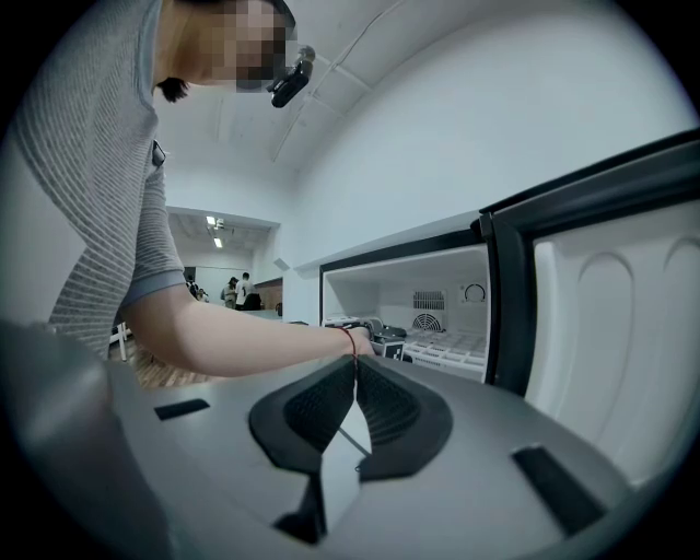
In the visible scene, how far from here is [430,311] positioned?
406 millimetres

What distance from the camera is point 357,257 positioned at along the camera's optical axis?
340mm

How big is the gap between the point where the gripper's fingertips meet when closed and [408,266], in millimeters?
211

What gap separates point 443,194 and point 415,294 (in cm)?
61.1

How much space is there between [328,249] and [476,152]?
130.3 cm

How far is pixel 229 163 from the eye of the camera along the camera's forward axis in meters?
1.685

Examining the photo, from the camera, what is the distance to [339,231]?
1.401 metres

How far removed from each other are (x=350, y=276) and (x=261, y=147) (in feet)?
9.249

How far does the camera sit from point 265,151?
200.7 cm

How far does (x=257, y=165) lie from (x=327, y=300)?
263.2cm

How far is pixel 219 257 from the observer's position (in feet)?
13.665

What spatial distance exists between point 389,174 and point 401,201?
0.802 ft

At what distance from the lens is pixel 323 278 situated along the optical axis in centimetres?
44.0

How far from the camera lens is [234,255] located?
444.4cm

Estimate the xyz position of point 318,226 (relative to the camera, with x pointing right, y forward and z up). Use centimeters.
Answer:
(-37.7, 169.4, 52.9)

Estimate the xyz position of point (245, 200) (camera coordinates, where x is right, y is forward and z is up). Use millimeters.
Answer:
(-1447, 1863, 1013)

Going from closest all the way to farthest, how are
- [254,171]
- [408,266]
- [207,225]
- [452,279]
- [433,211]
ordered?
[408,266], [452,279], [433,211], [254,171], [207,225]

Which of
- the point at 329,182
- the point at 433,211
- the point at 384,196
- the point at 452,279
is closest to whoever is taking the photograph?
the point at 452,279

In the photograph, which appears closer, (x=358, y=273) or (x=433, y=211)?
(x=358, y=273)

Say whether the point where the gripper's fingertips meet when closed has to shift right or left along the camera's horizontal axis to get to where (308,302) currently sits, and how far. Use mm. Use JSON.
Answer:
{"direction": "left", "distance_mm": 545}

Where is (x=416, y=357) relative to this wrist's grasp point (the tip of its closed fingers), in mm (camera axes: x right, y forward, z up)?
(112, 151, -83)

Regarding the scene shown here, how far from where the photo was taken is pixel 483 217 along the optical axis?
0.123m

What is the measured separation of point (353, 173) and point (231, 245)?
4.827 m

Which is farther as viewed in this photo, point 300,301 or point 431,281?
point 300,301

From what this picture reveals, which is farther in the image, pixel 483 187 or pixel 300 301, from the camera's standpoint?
pixel 300 301

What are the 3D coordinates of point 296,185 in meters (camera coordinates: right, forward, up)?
(-0.904, 2.341, 1.438)

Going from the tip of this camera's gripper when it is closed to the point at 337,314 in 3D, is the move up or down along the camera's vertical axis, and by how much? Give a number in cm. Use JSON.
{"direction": "down", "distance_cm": 5.1}
